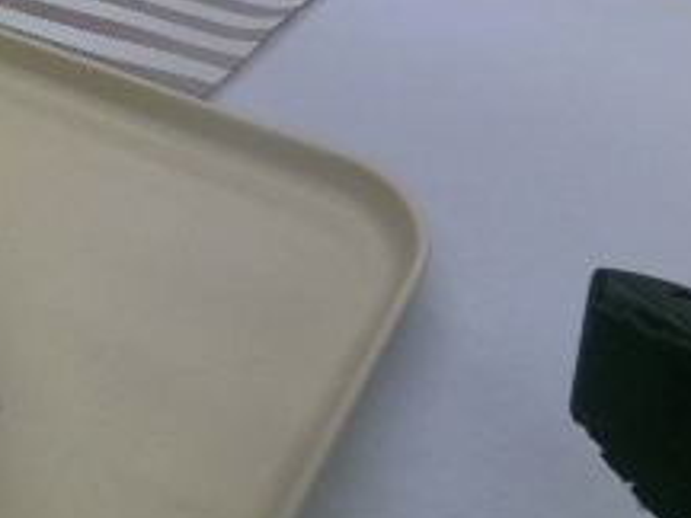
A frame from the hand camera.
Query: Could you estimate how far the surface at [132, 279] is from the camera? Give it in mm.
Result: ~168 millimetres
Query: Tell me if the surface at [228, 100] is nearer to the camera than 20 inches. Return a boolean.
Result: True
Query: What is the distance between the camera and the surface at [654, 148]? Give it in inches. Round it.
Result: ~10 inches
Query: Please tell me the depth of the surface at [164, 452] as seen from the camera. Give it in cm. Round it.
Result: ~14 centimetres
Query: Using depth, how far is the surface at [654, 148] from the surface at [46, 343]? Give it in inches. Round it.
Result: ~8 inches
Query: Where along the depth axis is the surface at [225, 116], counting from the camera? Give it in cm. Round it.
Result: ~20 centimetres
